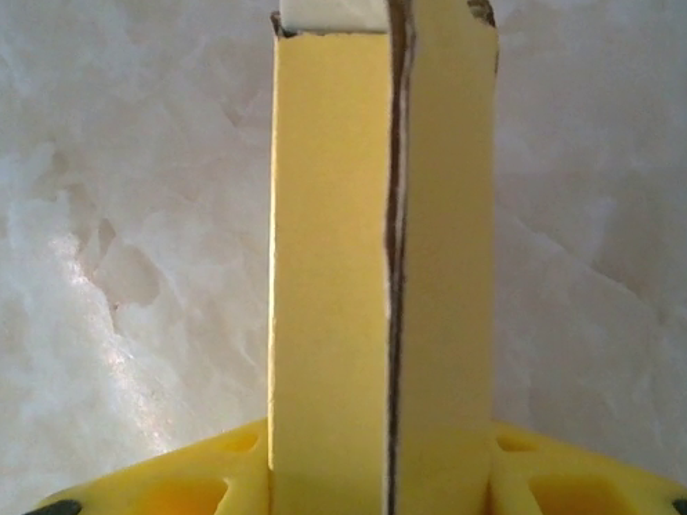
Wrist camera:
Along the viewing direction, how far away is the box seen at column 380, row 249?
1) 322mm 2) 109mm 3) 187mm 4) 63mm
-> 4
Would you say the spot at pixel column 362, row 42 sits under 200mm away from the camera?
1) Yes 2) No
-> 1
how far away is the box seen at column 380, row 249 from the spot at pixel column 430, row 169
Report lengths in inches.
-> 0.4in.
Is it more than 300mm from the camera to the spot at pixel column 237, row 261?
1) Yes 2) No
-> 2
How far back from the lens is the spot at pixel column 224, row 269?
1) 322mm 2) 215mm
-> 2
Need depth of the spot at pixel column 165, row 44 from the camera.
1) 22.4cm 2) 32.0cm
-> 1
